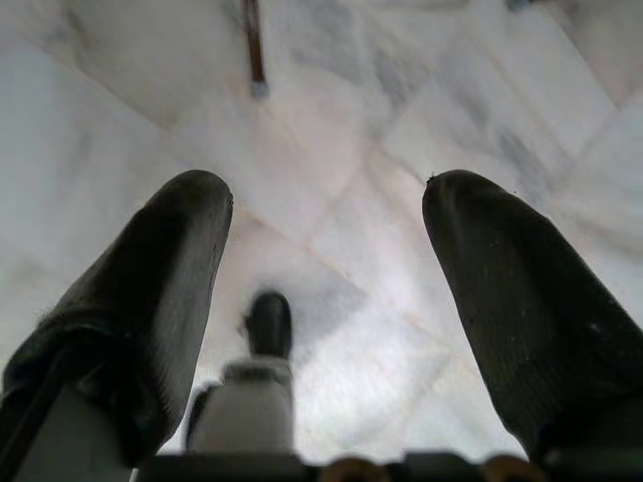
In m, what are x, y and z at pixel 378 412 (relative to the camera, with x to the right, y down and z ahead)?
(0.091, 0.287, 0.654)

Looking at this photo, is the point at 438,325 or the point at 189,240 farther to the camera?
the point at 438,325

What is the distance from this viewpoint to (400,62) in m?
0.644

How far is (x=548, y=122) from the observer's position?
67.2 cm

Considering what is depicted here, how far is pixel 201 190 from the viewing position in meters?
0.086

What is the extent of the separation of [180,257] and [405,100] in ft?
2.094

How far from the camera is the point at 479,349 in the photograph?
77 mm

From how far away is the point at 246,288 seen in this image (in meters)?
0.633

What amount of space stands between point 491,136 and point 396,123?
0.161 metres

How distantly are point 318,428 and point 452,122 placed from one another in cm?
53.8

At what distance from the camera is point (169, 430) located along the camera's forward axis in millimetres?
73

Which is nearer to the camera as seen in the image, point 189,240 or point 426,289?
point 189,240

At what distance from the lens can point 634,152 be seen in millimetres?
690

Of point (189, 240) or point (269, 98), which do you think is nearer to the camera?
point (189, 240)

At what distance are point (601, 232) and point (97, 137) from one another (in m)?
0.828

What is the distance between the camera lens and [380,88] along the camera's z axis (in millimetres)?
643

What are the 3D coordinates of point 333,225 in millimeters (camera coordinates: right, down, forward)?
(18, -15, 642)

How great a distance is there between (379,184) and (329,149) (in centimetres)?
9.7

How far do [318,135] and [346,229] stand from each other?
0.154 m

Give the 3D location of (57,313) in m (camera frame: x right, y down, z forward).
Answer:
(-0.042, 0.013, 0.064)

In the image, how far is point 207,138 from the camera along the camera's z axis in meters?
0.621
